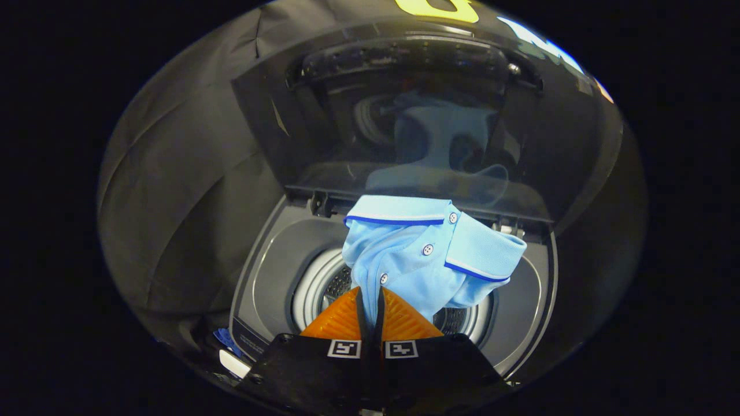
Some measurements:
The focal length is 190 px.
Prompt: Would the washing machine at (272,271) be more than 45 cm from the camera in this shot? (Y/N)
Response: N

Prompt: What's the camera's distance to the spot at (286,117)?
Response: Looks like 0.140 m.

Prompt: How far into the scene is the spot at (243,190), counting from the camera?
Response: Approximately 0.509 m.

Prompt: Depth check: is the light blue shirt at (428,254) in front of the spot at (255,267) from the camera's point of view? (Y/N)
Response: Y

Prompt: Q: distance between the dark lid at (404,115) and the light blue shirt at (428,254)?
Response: My estimate is 0.123 m.

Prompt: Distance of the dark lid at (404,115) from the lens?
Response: I'd say 0.124 m.

